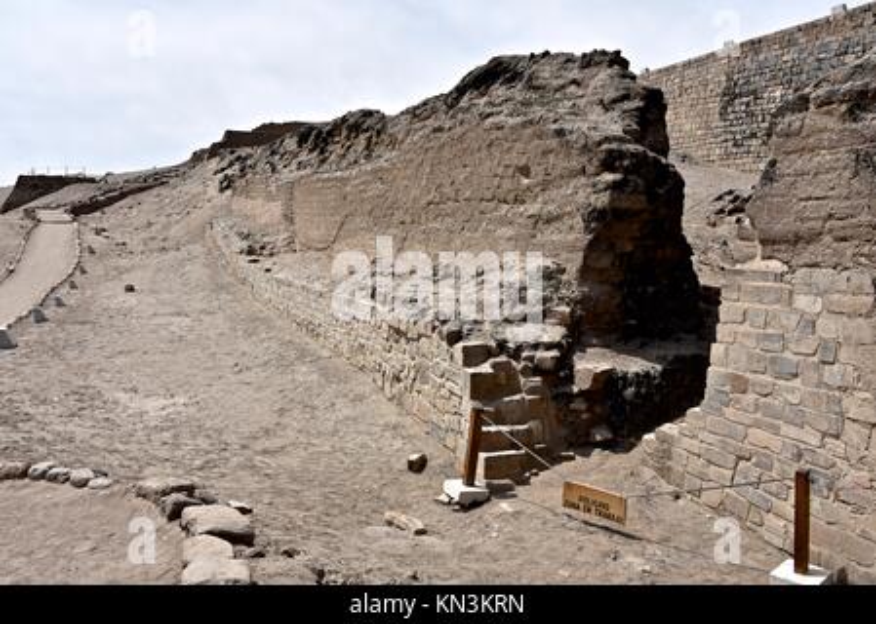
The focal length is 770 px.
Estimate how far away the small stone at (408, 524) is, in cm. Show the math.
Endpoints: (383, 514), (427, 531)
Physical size ≈ 36.5 cm
Size in pixels = √((427 - 383)² + (531 - 514)²) = 47 px
Depth = focal length × physical size / size in pixels = 770 × 36.5 / 47 = 598.0 cm
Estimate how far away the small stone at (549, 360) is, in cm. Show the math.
Endpoints: (534, 360), (559, 360)
Physical size ≈ 24.1 cm
Size in pixels = 559 - 534 = 25 px
Depth = focal length × physical size / size in pixels = 770 × 24.1 / 25 = 742.3 cm
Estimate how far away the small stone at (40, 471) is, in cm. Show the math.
Endpoints: (48, 460), (32, 480)
Physical size ≈ 20.4 cm
Size in pixels = √((48 - 32)² + (480 - 460)²) = 26 px
Depth = focal length × physical size / size in pixels = 770 × 20.4 / 26 = 604.2 cm
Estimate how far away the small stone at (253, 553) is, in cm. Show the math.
Endpoints: (239, 554), (267, 551)
Physical size ≈ 16.4 cm
Size in pixels = √((267 - 239)² + (554 - 551)²) = 28 px
Depth = focal length × physical size / size in pixels = 770 × 16.4 / 28 = 451.0 cm
